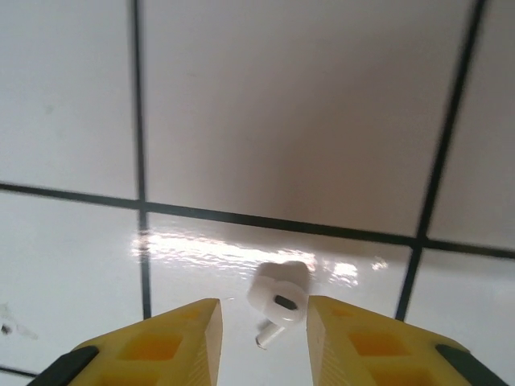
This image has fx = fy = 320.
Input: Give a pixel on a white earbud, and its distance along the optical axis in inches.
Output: 279,299, 4.4in
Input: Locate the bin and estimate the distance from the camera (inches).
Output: I don't see any bin in this image.
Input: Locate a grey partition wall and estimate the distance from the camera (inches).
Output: I'd need a view that shows the grey partition wall, and this one doesn't.
